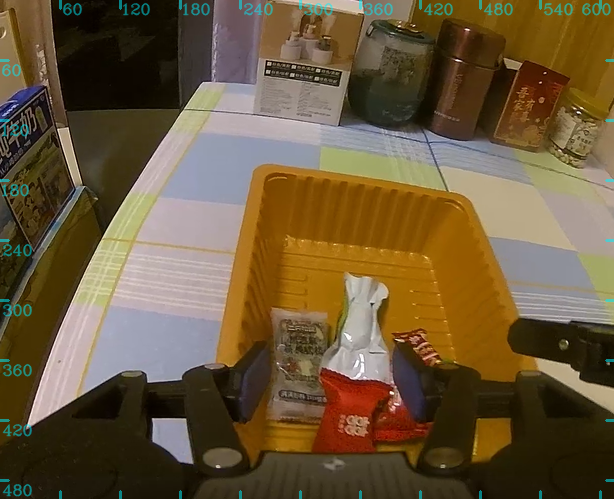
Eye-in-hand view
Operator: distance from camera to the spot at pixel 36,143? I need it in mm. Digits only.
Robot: 610
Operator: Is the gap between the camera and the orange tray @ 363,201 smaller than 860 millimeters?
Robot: yep
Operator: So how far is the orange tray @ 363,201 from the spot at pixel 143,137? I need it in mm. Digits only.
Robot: 647
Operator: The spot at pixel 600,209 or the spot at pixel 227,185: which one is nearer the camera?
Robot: spot at pixel 227,185
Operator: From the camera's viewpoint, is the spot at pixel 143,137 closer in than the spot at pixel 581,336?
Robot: nope
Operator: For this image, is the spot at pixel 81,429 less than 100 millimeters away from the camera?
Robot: yep
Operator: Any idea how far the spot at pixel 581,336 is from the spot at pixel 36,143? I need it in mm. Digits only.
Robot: 872
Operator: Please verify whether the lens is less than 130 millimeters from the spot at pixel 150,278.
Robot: nope
